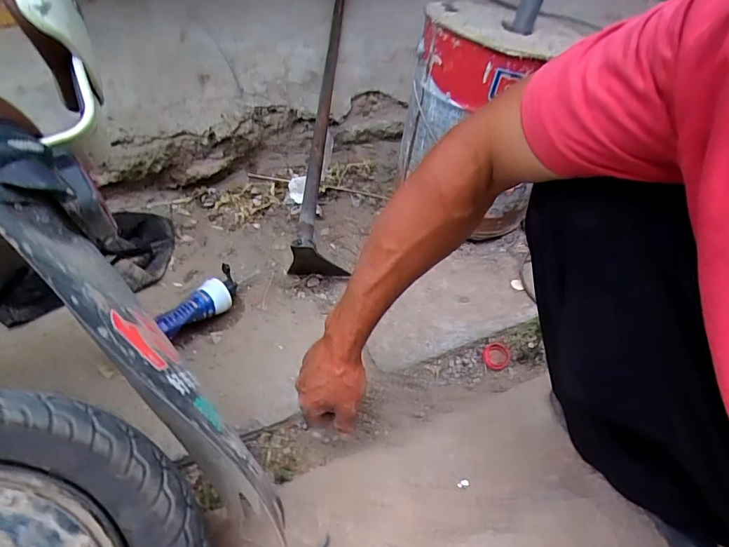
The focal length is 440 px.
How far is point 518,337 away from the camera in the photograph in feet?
2.311

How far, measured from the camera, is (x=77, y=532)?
0.351 metres

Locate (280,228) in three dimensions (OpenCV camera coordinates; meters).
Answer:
(-0.167, -0.090, 0.877)

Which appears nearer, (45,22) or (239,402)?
(45,22)

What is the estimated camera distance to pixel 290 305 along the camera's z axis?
2.394 ft

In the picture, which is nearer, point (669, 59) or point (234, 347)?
point (669, 59)

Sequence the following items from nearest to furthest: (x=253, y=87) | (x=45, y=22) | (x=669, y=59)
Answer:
(x=669, y=59)
(x=45, y=22)
(x=253, y=87)

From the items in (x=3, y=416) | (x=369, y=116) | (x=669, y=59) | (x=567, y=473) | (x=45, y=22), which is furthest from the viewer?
(x=369, y=116)

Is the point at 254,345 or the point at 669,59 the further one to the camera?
the point at 254,345

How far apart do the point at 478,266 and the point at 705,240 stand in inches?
22.15

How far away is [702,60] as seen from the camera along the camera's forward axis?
0.722ft

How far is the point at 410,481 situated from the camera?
541mm

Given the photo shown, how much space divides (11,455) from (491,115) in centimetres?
46.0

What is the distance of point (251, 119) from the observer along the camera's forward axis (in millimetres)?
907

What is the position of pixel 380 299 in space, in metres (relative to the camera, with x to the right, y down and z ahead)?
(0.017, 0.026, 0.443)

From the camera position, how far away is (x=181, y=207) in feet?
2.953

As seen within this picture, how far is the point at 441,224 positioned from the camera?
0.387 m

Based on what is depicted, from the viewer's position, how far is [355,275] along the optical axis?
1.474 ft

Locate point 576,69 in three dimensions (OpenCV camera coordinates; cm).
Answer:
(13.7, -13.1, 28.4)

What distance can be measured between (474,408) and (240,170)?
68.1 centimetres

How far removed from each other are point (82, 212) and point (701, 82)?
1.520 feet

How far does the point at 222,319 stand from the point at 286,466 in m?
0.254

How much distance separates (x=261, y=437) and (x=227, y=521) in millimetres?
107
